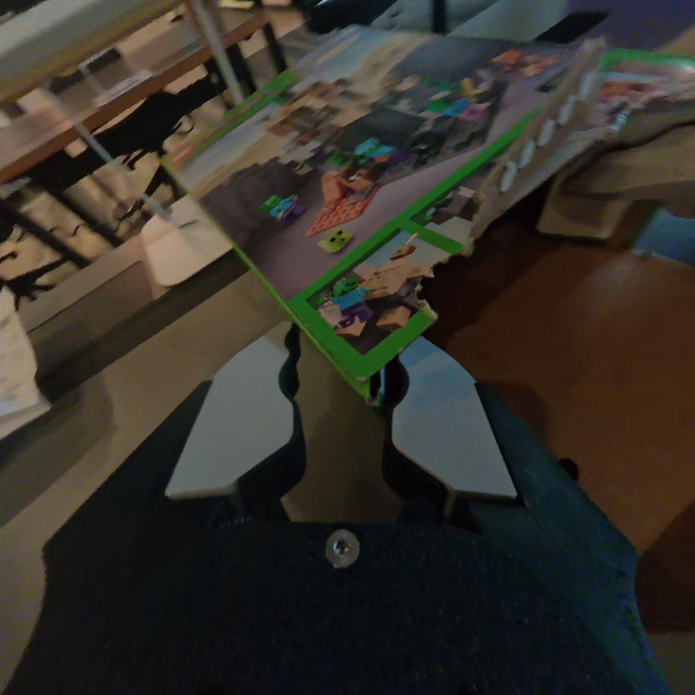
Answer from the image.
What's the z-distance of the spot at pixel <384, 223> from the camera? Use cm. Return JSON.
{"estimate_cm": 11.7}
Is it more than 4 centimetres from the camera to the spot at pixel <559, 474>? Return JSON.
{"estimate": true}
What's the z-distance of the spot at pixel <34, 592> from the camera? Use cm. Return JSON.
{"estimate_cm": 17.8}
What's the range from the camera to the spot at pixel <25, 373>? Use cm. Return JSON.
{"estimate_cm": 24.2}
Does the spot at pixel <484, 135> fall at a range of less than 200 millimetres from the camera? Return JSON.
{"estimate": true}
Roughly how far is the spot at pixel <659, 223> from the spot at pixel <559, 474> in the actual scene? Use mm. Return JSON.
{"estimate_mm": 219}
